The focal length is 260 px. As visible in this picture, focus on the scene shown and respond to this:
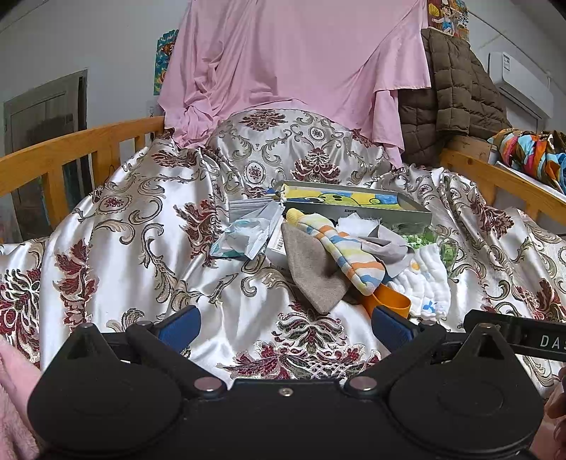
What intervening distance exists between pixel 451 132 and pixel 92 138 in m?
1.14

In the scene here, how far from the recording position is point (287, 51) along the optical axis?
1023 millimetres

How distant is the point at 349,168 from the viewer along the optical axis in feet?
2.73

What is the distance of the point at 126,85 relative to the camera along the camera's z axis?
1.05 m

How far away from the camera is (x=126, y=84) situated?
1.05m

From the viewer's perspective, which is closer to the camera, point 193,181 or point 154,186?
point 154,186

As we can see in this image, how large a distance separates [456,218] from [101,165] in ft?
3.00

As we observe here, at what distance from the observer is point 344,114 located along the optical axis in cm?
116.5

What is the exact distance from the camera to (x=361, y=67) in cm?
108.0

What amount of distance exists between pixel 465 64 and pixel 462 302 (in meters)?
0.98

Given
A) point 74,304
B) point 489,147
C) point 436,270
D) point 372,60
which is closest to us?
point 74,304

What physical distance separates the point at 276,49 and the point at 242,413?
4.469 feet

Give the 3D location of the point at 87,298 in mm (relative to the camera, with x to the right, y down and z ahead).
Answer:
(-209, 56, 216)

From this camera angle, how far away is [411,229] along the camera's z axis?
1.505 feet

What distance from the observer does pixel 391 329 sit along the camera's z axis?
0.364ft

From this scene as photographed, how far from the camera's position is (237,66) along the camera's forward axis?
41.14 inches

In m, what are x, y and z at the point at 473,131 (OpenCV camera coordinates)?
(0.724, -0.438, 0.765)

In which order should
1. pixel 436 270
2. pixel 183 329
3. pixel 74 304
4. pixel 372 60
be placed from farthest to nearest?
1. pixel 372 60
2. pixel 436 270
3. pixel 74 304
4. pixel 183 329

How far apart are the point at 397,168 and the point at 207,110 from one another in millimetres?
827

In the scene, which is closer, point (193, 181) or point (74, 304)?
point (74, 304)

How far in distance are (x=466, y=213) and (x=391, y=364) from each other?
0.67 metres

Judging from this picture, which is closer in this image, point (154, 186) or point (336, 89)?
point (154, 186)

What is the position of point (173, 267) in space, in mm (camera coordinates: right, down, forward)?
(-135, 27, 296)
